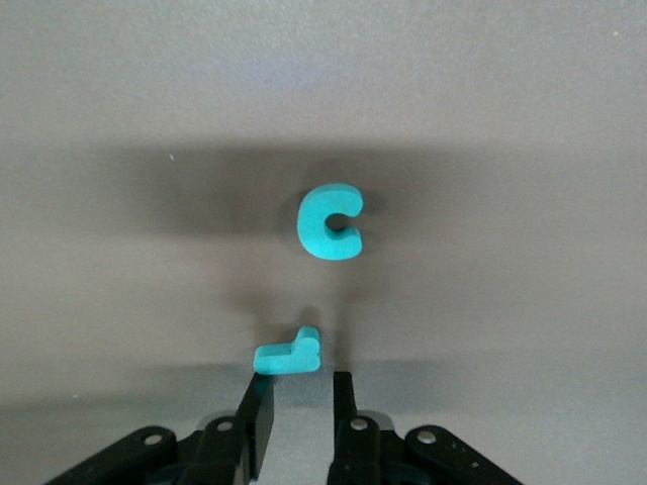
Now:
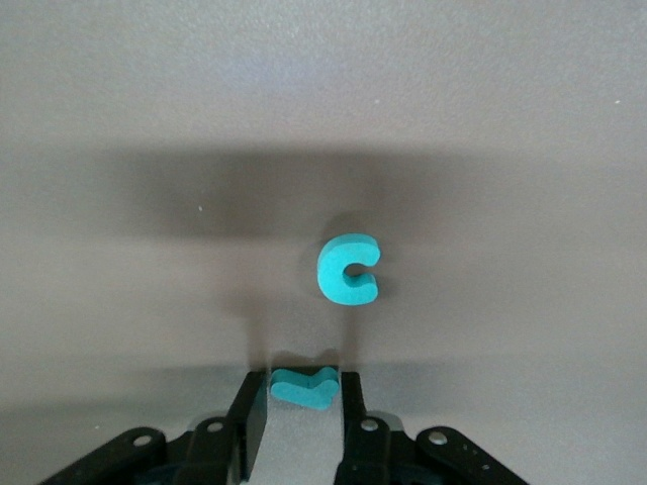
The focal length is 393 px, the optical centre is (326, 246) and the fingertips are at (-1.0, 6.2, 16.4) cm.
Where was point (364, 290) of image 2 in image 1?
[347, 242]
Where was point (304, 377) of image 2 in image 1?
[286, 345]
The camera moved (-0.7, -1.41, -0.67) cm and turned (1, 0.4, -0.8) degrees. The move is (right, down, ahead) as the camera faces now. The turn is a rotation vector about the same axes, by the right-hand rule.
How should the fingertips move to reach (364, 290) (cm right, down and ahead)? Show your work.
Match in image 1: (347, 242)
Lens distortion: small
Corrected for the turn = (347, 242) rotated by (-1, -0.4, 0.8) degrees = (344, 249)
Disparity in y = 249 - 290 = -41 px
Pixels from centre = 249 - 246 = 3 px
Depth = (focal length * move down - pixels from centre * move ahead) / disparity = (393 * (-1.41) - 3 * (-0.67)) / (-41) = (-554.13 - (-2.01)) / (-41) = -552.12 / (-41) = 13.5 cm
Right of the camera = (x - centre x) * depth / focal length = (364 - 326) * 13.5 / 393 = 1.3 cm
Down from the camera = (y - centre y) * depth / focal length = (290 - 246) * 13.5 / 393 = 1.5 cm
Offset = (right, down, depth) - fingertips = (1.3, 1.5, 13.5) - (-1.0, 6.2, 16.4) = (2.3, -4.7, -2.9) cm
Would closing now pinch that exact spot? no
